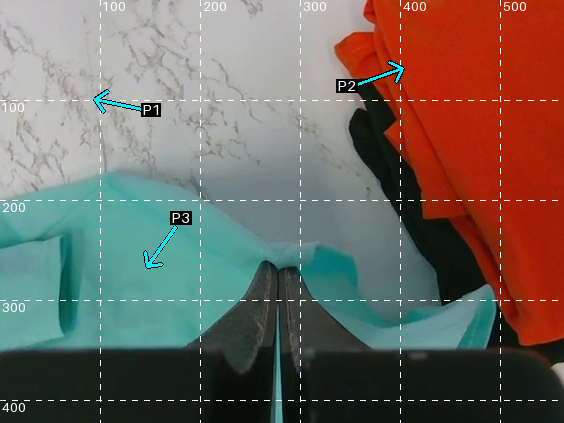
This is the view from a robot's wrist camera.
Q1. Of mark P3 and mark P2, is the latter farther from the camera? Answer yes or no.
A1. no

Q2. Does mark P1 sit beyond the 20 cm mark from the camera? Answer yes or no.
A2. yes

